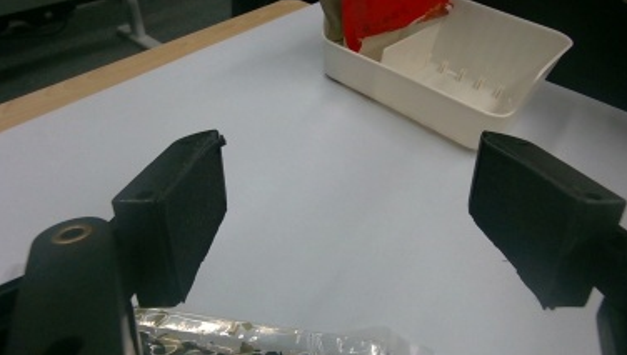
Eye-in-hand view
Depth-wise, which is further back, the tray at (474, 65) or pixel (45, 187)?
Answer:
The tray at (474, 65)
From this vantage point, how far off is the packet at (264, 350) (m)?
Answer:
0.21 m
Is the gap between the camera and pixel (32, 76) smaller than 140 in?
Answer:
Yes
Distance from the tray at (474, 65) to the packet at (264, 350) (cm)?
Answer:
40 cm
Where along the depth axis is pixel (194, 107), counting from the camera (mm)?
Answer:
376 mm
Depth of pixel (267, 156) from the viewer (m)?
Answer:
0.33 m
